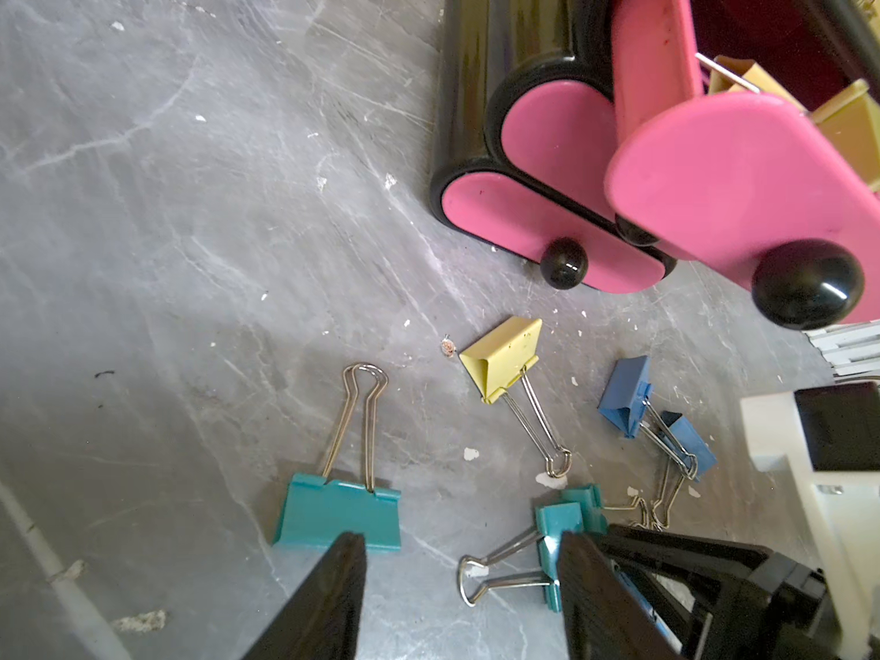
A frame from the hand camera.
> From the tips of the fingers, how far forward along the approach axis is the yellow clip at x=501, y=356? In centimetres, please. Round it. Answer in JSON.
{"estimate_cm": 14}
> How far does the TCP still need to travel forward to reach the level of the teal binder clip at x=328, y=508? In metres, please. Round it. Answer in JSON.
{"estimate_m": 0.05}
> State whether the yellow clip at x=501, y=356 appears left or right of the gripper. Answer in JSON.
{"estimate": "right"}
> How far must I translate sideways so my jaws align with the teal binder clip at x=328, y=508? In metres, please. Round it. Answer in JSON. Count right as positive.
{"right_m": -0.05}
